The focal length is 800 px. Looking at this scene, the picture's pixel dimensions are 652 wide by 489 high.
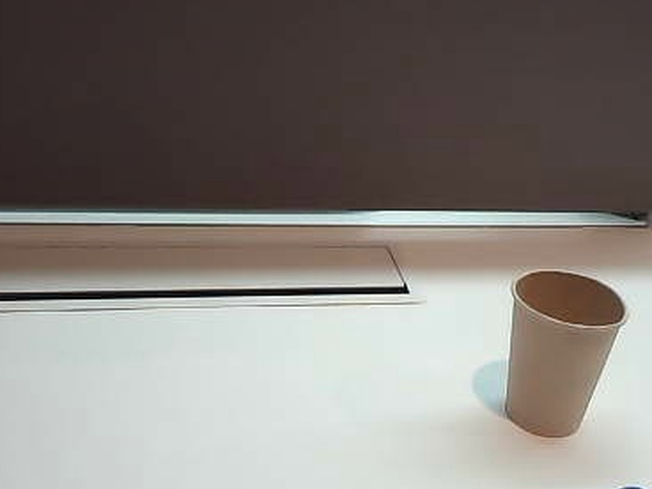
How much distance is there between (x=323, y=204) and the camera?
0.77 m

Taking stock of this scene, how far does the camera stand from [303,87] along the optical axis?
71.2 centimetres

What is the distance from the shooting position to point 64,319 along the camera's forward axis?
0.60 metres

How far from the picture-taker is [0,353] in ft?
1.85

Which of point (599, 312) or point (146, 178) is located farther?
point (146, 178)

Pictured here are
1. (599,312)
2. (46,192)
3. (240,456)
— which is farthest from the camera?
(46,192)

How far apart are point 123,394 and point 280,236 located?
10.41 inches

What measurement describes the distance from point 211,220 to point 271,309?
17.1 cm

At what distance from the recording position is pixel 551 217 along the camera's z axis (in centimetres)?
84.7

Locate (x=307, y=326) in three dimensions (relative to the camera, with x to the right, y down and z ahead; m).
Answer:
(-0.014, 0.063, 0.617)

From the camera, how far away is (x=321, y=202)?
76.7cm

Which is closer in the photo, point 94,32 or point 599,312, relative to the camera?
point 599,312

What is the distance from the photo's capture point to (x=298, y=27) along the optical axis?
68.7 centimetres

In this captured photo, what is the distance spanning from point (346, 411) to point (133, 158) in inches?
12.69

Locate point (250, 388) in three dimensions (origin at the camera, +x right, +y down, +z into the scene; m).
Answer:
(-0.050, 0.096, 0.542)

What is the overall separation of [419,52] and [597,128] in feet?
0.66

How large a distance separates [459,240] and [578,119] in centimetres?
16.4

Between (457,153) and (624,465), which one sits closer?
(624,465)

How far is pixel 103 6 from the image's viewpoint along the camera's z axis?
660mm

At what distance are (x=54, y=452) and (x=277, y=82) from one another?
14.31 inches

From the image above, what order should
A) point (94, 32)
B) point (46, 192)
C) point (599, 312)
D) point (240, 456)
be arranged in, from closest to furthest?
point (240, 456)
point (599, 312)
point (94, 32)
point (46, 192)

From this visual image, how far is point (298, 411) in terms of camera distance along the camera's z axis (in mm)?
523

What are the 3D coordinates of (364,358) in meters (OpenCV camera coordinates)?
(0.027, 0.083, 0.580)
